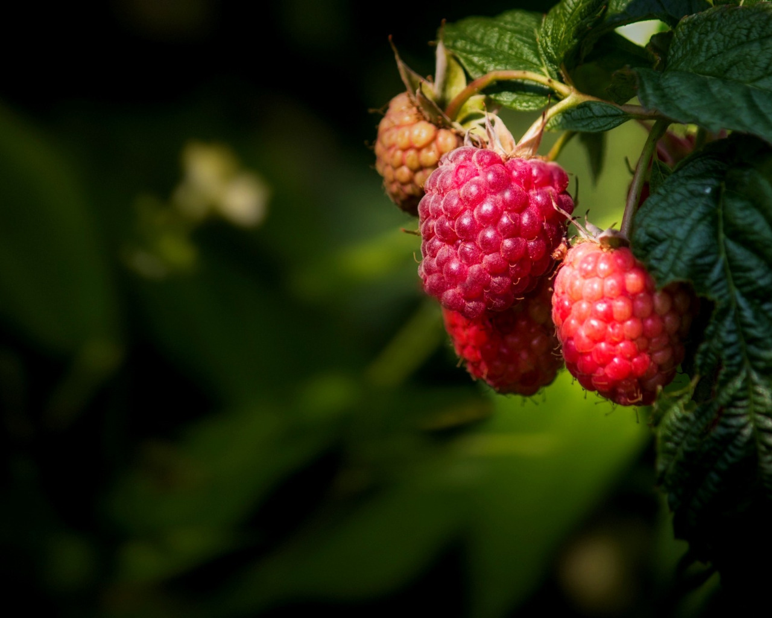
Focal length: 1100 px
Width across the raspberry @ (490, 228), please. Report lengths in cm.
The raspberry @ (490, 228) has a width of 1.8 centimetres.

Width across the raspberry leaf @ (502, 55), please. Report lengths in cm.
The raspberry leaf @ (502, 55) has a width of 1.6 centimetres.

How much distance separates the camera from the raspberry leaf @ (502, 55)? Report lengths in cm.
The image puts the raspberry leaf @ (502, 55) at a depth of 15.1 centimetres.

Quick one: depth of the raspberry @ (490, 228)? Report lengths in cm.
Seen from the camera, the raspberry @ (490, 228) lies at a depth of 13.9 centimetres.

